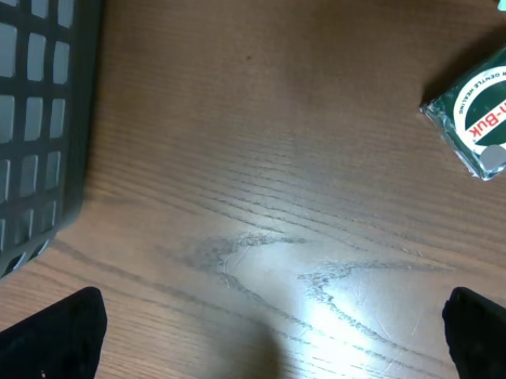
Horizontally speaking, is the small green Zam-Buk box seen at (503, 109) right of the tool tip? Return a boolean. True
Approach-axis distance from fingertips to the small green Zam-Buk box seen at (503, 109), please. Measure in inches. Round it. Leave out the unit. 6
